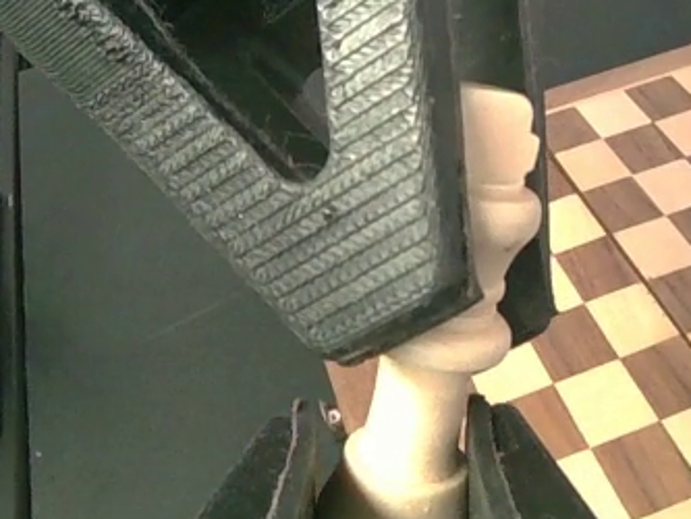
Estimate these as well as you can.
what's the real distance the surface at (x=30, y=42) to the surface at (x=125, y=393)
approximately 33.9 cm

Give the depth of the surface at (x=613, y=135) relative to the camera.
approximately 42.2 cm

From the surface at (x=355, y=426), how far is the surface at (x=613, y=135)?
approximately 20.7 cm

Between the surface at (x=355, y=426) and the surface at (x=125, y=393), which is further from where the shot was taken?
the surface at (x=125, y=393)

